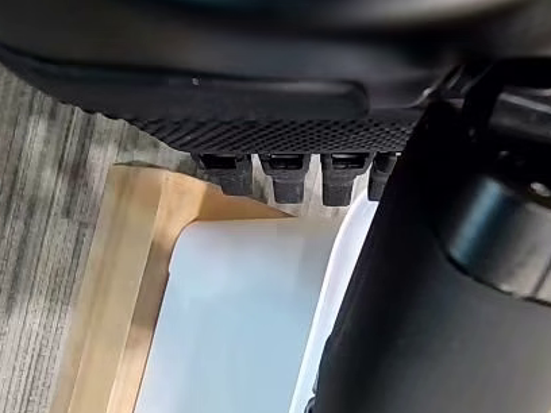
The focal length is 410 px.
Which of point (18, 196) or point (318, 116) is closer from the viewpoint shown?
point (318, 116)

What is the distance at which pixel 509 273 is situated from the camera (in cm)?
6.2

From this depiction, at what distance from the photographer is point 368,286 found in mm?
82

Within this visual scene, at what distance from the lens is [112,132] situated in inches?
24.35

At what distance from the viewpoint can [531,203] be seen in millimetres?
58

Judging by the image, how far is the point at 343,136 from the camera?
0.325ft

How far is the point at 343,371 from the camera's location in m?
0.09

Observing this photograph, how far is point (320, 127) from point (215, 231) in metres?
0.39

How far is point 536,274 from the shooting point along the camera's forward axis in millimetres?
61

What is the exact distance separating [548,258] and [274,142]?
0.07m

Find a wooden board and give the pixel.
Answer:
[111,339]

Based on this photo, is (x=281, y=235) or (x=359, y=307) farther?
(x=281, y=235)

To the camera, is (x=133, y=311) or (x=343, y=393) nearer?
(x=343, y=393)

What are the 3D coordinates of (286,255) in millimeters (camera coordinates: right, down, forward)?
(11, 45, 370)

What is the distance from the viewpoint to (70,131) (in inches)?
23.05

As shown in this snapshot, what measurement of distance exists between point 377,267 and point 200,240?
42.6 centimetres

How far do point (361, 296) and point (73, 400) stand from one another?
0.61 m

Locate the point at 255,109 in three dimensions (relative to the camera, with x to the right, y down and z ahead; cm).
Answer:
(-0.3, -1.6, 7.0)
